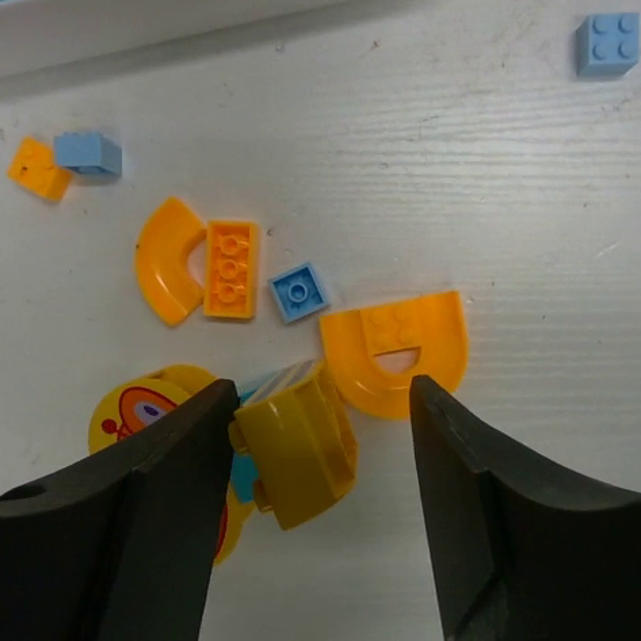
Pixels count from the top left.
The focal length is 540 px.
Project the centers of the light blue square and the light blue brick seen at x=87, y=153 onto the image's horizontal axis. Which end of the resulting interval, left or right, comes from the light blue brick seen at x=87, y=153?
left
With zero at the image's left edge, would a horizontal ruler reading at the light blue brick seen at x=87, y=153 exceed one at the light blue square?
no
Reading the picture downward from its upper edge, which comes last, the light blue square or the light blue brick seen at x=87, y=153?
the light blue brick
